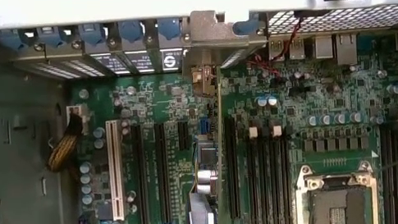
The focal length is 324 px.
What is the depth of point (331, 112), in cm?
29.2
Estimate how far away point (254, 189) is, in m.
0.29
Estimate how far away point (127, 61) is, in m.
0.22
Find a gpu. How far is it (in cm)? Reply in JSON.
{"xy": [200, 221], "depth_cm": 12.8}
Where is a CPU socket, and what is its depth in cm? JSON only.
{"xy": [335, 216], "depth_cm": 29.4}
